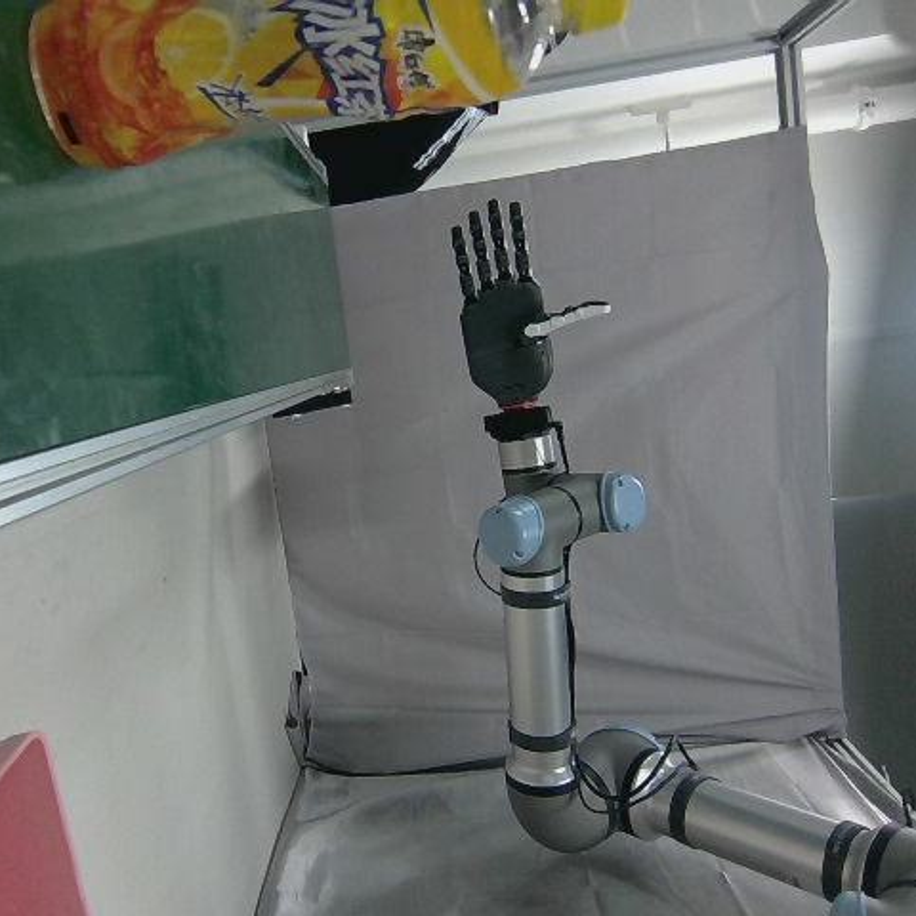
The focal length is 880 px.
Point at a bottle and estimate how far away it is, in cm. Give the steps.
Position in the image: (144, 81)
Edges: (37, 83), (521, 83)
Apparent span = 521 − 37 = 484 px
True span ≈ 18.5 cm
Distance = focal length × true span ÷ apparent span = 880 × 18.5 ÷ 484 = 33.6 cm
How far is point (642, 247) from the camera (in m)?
1.417
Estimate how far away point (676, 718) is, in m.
1.521
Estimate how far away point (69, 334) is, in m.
0.326
